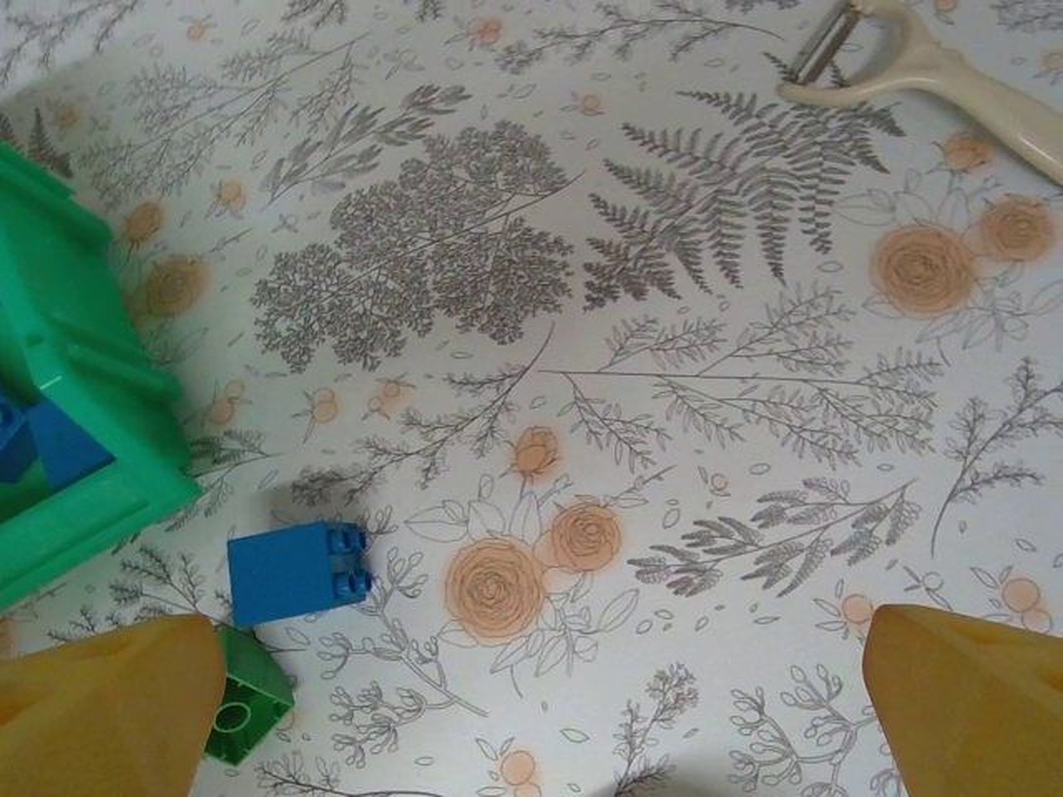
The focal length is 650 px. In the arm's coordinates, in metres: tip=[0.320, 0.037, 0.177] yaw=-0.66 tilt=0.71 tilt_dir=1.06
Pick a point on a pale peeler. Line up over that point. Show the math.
Pale peeler: pixel (930, 58)
Where the gripper would land: (596, 598)
Offset right in the image ≈ 0.147 m
Offset up in the image ≈ 0.210 m
Image right, in the arm's axes = (cos(yaw), sin(yaw)) = (cos(-0.66), sin(-0.66)) = (0.790, -0.613)
Image up, in the arm's axes = (-sin(yaw), cos(yaw)) = (0.613, 0.790)
Move = offset right · image right + offset up · image up = 0.147 · (0.790, -0.613) + 0.210 · (0.613, 0.790) = (0.245, 0.076) m
Goal = tip + move = (0.320, 0.037) + (0.245, 0.076) = (0.565, 0.113) m
Distance to move = √(0.245² + 0.076²) = 0.257 m
Already lined up (within 0.02 m)? 0.257 ≥ 0.02, so no
